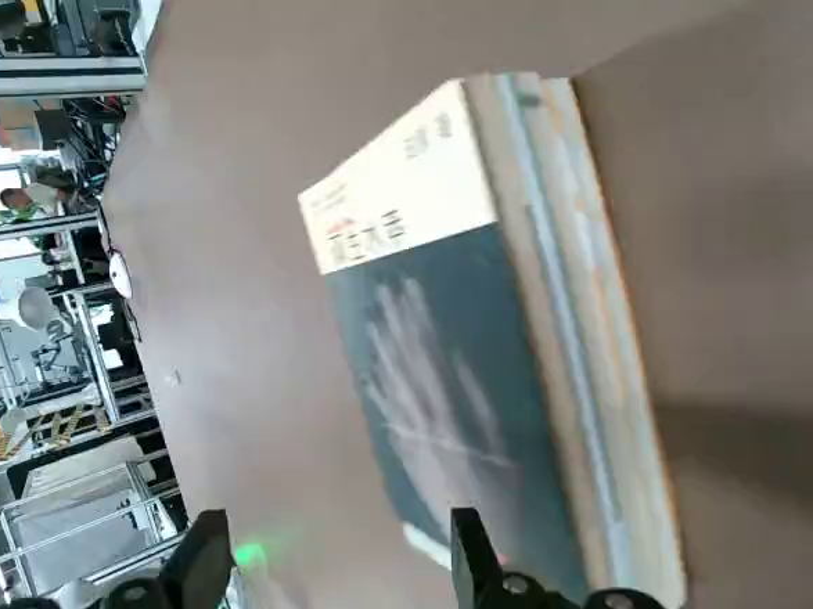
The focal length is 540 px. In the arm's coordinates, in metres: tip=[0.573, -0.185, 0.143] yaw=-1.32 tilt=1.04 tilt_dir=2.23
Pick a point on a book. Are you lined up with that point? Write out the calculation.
Book: at (460, 238)
Going straight down, the gripper lands at: (542, 427)
Offset right in the image ≈ -0.045 m
Offset up in the image ≈ 0.060 m
Image right, in the arm's axes = (cos(yaw), sin(yaw)) = (cos(-1.32), sin(-1.32)) = (0.248, -0.969)
Image up, in the arm's axes = (-sin(yaw), cos(yaw)) = (0.969, 0.248)
Move = offset right × image right + offset up × image up = -0.045 × (0.248, -0.969) + 0.060 × (0.969, 0.248) = (0.047, 0.058) m
Goal = tip + move = (0.573, -0.185) + (0.047, 0.058) = (0.620, -0.127) m
Length of the move = √(0.047² + 0.058²) = 0.075 m
Lined up (within 0.02 m)? 0.075 ≥ 0.02, so no
